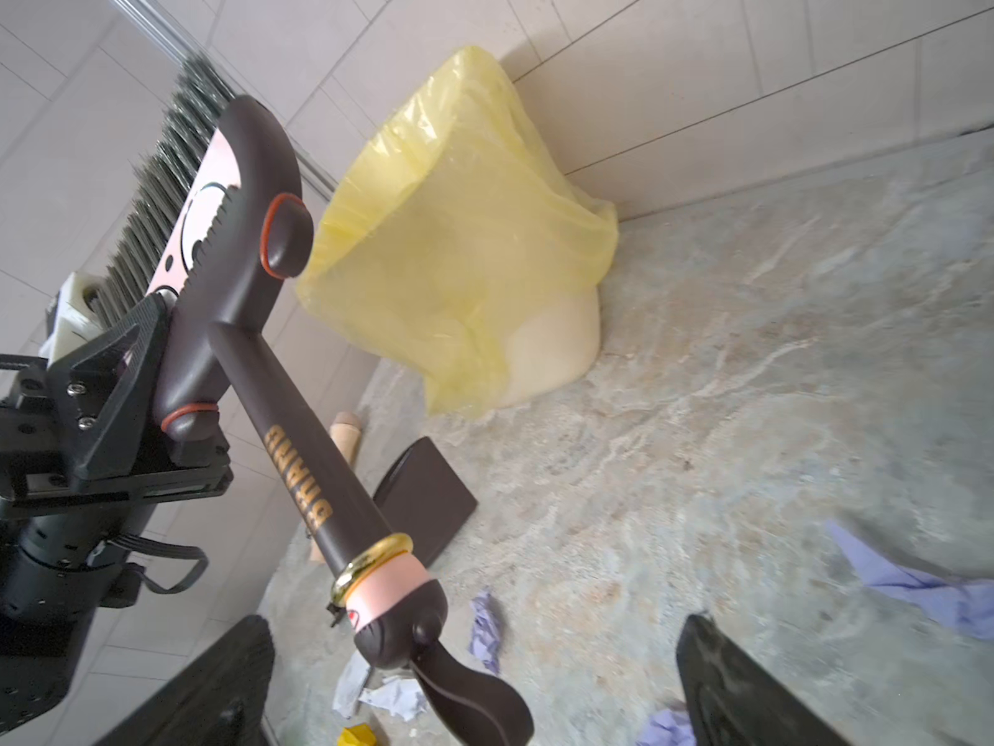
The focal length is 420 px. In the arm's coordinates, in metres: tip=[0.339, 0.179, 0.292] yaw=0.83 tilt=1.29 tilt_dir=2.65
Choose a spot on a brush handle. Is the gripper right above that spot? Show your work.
Brush handle: pixel (380, 607)
Where the gripper would land: (748, 741)
Offset right in the image ≈ -0.042 m
Offset up in the image ≈ 0.018 m
Image right, in the arm's axes = (cos(yaw), sin(yaw)) = (cos(0.83), sin(0.83)) = (0.675, 0.738)
Image up, in the arm's axes = (-sin(yaw), cos(yaw)) = (-0.738, 0.675)
Move = offset right * image right + offset up * image up = -0.042 * (0.675, 0.738) + 0.018 * (-0.738, 0.675) = (-0.042, -0.019) m
Goal = tip + move = (0.339, 0.179) + (-0.042, -0.019) = (0.297, 0.160) m
Distance to move = sqrt((-0.042)^2 + (-0.019)^2) = 0.046 m
Lined up (within 0.02 m)? 0.046 >= 0.02, so no
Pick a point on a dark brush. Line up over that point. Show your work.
Dark brush: pixel (250, 214)
Where the gripper would land: (748, 741)
Offset right in the image ≈ -0.064 m
Offset up in the image ≈ 0.163 m
Image right, in the arm's axes = (cos(yaw), sin(yaw)) = (cos(0.83), sin(0.83)) = (0.675, 0.738)
Image up, in the arm's axes = (-sin(yaw), cos(yaw)) = (-0.738, 0.675)
Move = offset right * image right + offset up * image up = -0.064 * (0.675, 0.738) + 0.163 * (-0.738, 0.675) = (-0.163, 0.063) m
Goal = tip + move = (0.339, 0.179) + (-0.163, 0.063) = (0.176, 0.242) m
Distance to move = sqrt((-0.163)^2 + 0.063^2) = 0.175 m
Already lined up (within 0.02 m)? 0.175 >= 0.02, so no
